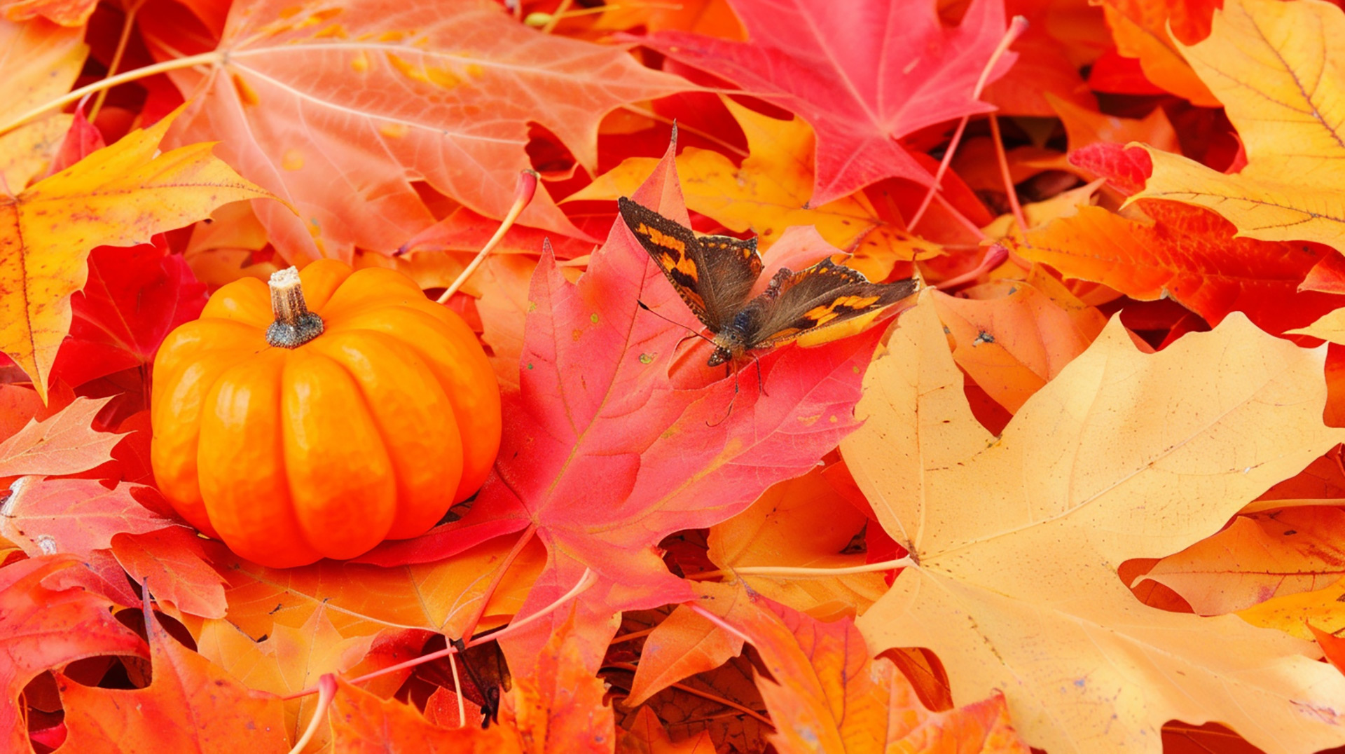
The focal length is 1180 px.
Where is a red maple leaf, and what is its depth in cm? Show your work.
Pixel: (644, 426)
Opposite edges: (515, 648), (874, 328)
Span in the image = √((874 − 515)² + (648 − 328)²) = 481 px
Real span ≈ 10.4 cm
Distance from the camera = focal length × real span / span in the image = 1180 × 10.4 / 481 = 25.5 cm
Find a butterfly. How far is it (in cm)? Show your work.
Pixel: (736, 277)
Opposite edges: (625, 223), (906, 296)
Span in the image = √((906 − 625)² + (296 − 223)²) = 290 px
Real span ≈ 6.3 cm
Distance from the camera = focal length × real span / span in the image = 1180 × 6.3 / 290 = 25.6 cm
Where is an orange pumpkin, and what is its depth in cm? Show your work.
Pixel: (320, 413)
Opposite edges: (153, 435), (498, 389)
Span in the image = √((498 − 153)² + (435 − 389)²) = 348 px
Real span ≈ 7.2 cm
Distance from the camera = focal length × real span / span in the image = 1180 × 7.2 / 348 = 24.4 cm
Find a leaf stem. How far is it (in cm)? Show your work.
Pixel: (494, 635)
Opposite edges: (286, 701), (596, 582)
Span in the image = √((596 − 286)² + (701 − 582)²) = 332 px
Real span ≈ 6.4 cm
Distance from the camera = focal length × real span / span in the image = 1180 × 6.4 / 332 = 22.7 cm
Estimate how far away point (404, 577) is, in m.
0.256
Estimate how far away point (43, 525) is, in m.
0.240
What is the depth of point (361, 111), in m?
0.318
